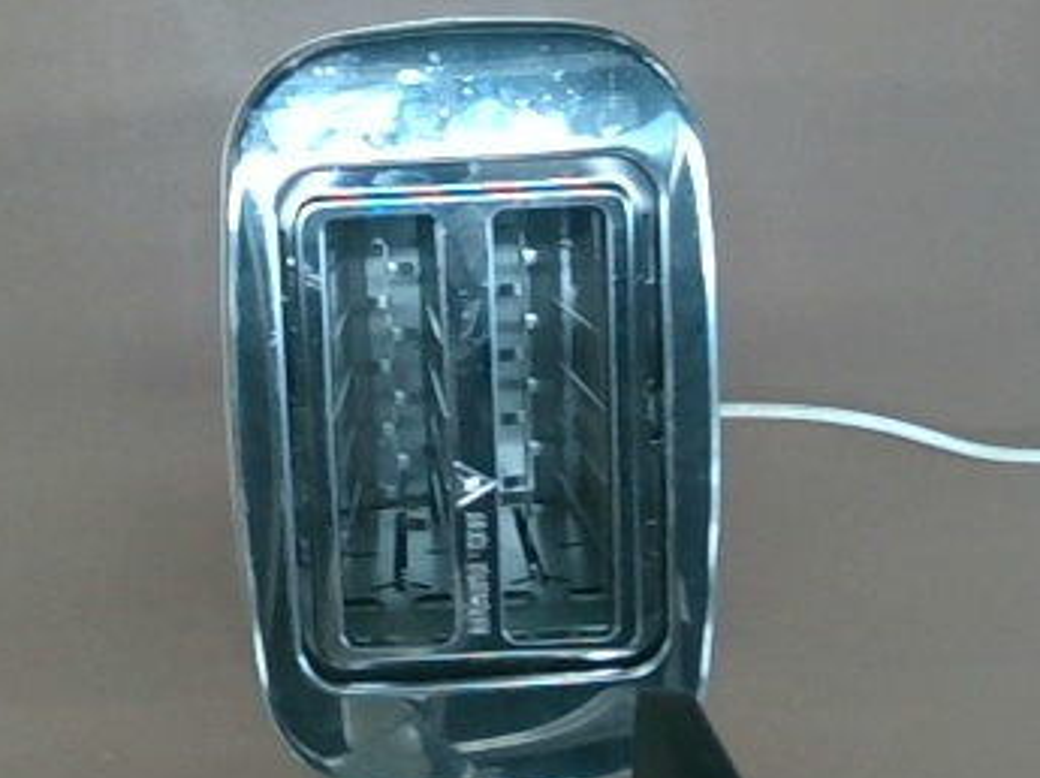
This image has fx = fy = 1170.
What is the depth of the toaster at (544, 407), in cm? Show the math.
Physical size ≈ 15.4 cm
Edge pixels: (231, 428), (718, 396)
Size in pixels = √((718 − 231)² + (428 − 396)²) = 488 px
Depth = focal length × physical size ÷ size in pixels = 1170 × 15.4 ÷ 488 = 36.9 cm
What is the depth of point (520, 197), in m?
0.356
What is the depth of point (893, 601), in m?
0.555
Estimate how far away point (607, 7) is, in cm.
53.1
